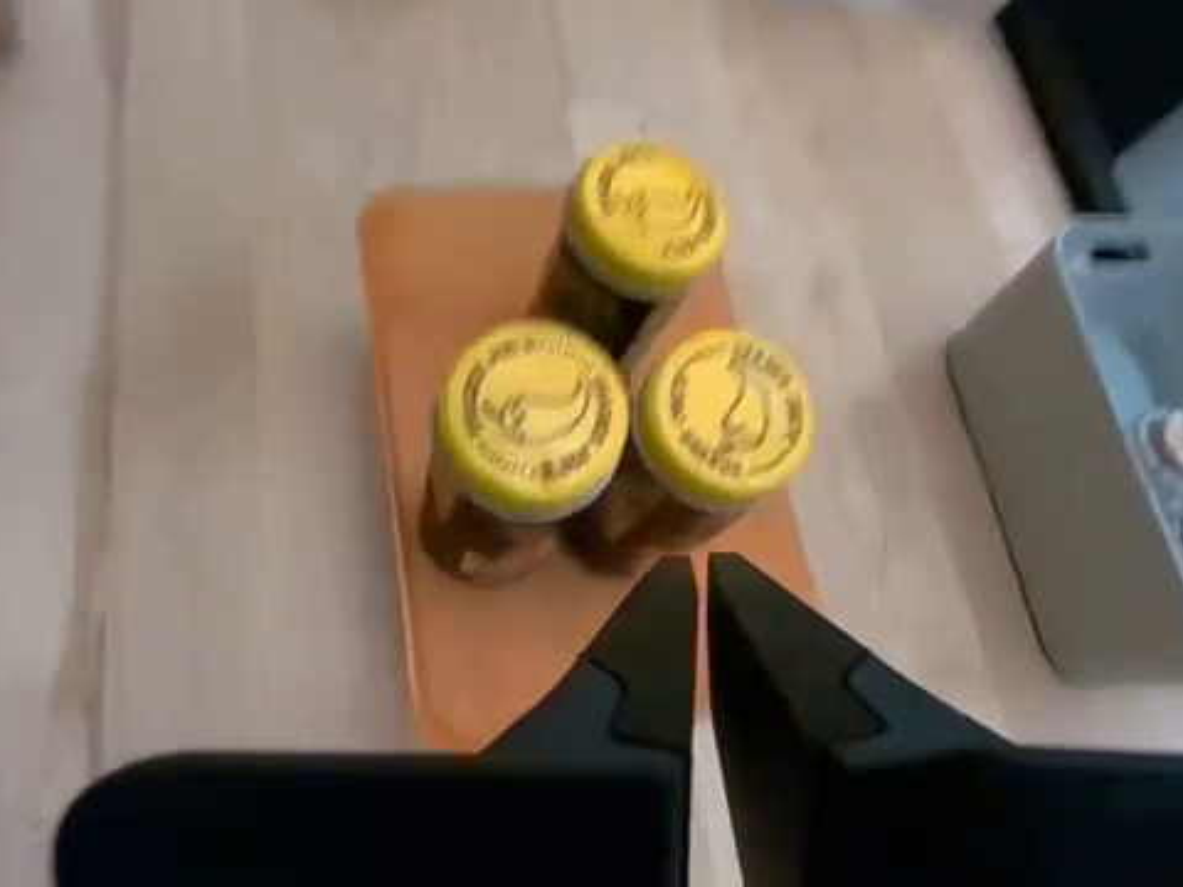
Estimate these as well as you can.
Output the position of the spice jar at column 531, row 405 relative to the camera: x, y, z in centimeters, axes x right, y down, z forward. [-2.1, -1.1, 19.8]
